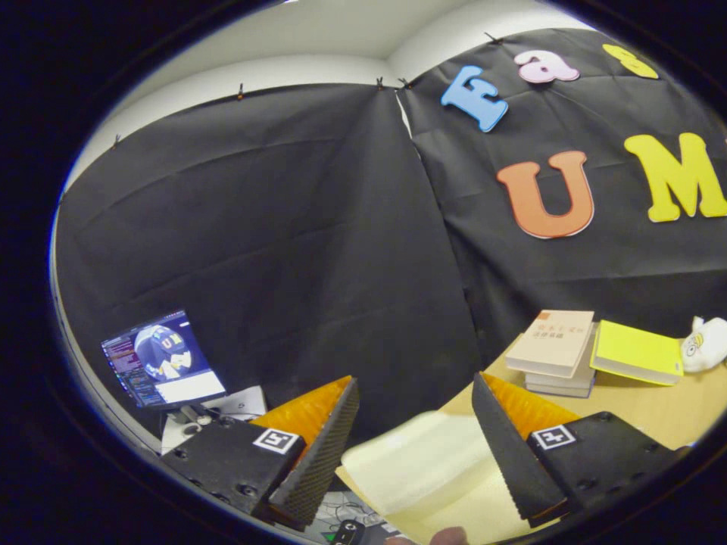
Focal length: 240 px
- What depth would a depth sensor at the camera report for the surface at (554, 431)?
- 1.9 in.
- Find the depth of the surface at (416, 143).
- 35.9 in.
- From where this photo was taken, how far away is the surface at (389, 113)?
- 34.7 in.
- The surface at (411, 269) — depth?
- 34.8 in.
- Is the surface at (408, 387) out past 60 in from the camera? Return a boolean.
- False
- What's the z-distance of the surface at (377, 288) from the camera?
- 33.6 in.
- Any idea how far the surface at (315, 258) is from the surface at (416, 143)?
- 27.9 in.
